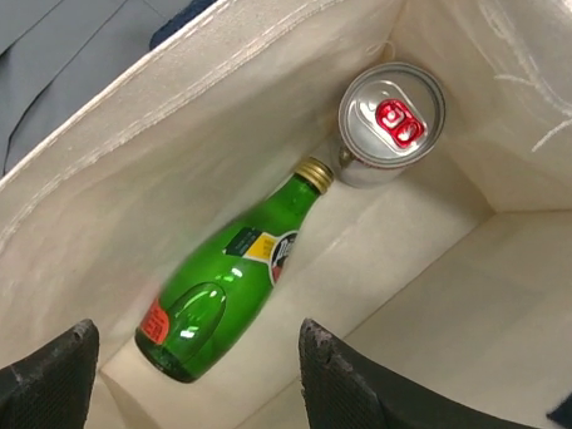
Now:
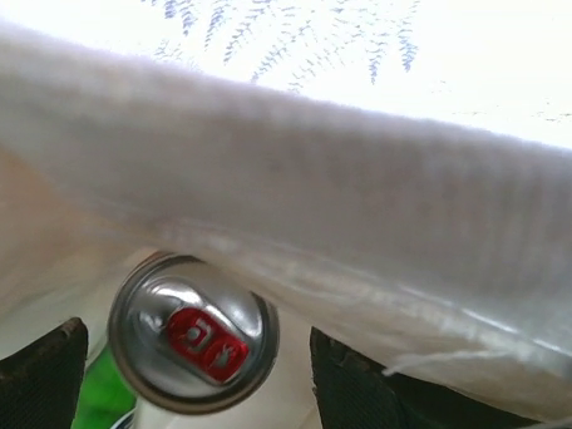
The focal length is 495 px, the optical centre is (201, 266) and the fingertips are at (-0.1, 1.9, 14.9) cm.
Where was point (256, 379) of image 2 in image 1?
[423, 151]
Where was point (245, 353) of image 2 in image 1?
[420, 132]
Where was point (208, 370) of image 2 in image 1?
[395, 139]
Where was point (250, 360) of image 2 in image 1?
[422, 139]
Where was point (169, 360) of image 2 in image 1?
[372, 130]
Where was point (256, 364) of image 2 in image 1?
[425, 143]
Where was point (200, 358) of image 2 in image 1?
[393, 131]
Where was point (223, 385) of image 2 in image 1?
[403, 152]
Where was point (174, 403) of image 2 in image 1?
[371, 161]
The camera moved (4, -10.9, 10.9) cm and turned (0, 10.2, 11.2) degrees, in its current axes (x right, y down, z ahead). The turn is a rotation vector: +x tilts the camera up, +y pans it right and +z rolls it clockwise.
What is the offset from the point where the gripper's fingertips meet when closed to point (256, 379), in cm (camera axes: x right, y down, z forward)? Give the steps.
In image 1: (423, 151)
Lens distortion: small
Without the rotation = (423, 151) rotated by (0, -10.2, -11.2) degrees = (300, 127)
Parallax in y = 127 − 379 = -252 px
Pixels from centre = 127 − 266 = -139 px
Depth = (focal length × move down − pixels from centre × move ahead) / parallax = (495 × (-10.9) − (-139) × 10.9) / (-252) = (-5395.5 − (-1515.1)) / (-252) = -3880.4 / (-252) = 15.4 cm
Right of the camera = (x − centre x) × depth / focal length = (256 − 201) × 15.4 / 495 = 1.7 cm
Down from the camera = (y − centre y) × depth / focal length = (379 − 266) × 15.4 / 495 = 3.5 cm
From the fingertips = (right, down, depth) − fingertips = (1.7, 3.5, 15.4) − (-0.1, 1.9, 14.9) = (1.8, 1.6, 0.5) cm
If I closed now, would that point be between the fingertips? maybe
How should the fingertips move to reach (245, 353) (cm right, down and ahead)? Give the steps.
In image 1: (420, 132)
Lens distortion: small
Without the rotation = (420, 132) rotated by (0, -10.2, -11.2) degrees = (294, 110)
Parallax in y = 110 − 353 = -243 px
Pixels from centre = 110 − 266 = -156 px
Depth = (focal length × move down − pixels from centre × move ahead) / parallax = (495 × (-10.9) − (-156) × 10.9) / (-243) = (-5395.5 − (-1700.4)) / (-243) = -3695.1 / (-243) = 15.2 cm
Right of the camera = (x − centre x) × depth / focal length = (245 − 201) × 15.2 / 495 = 1.4 cm
Down from the camera = (y − centre y) × depth / focal length = (353 − 266) × 15.2 / 495 = 2.7 cm
From the fingertips = (right, down, depth) − fingertips = (1.4, 2.7, 15.2) − (-0.1, 1.9, 14.9) = (1.5, 0.8, 0.3) cm
If I closed now, would that point be between the fingertips? yes
